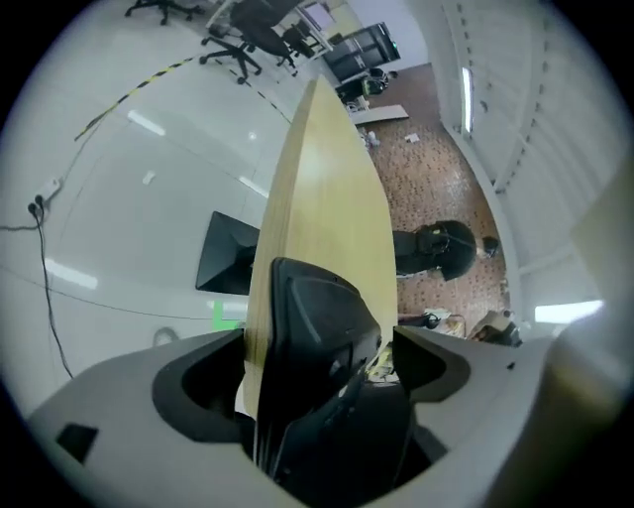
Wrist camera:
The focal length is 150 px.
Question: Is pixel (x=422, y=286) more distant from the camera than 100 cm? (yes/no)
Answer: Yes

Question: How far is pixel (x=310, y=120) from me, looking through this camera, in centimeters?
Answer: 15.6

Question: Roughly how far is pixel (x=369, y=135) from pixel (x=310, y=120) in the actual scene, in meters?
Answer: 4.486

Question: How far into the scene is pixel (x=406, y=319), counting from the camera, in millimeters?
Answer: 1570

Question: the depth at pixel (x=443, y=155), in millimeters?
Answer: 2381

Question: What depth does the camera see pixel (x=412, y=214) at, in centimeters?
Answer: 257.5

